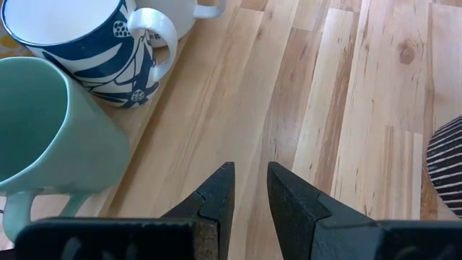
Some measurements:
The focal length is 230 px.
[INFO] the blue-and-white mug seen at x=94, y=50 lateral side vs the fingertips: left
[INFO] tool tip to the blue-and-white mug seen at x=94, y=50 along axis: 7.0 centimetres
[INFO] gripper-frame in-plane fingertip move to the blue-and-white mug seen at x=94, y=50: 10.4 centimetres to the left, then 5.4 centimetres up
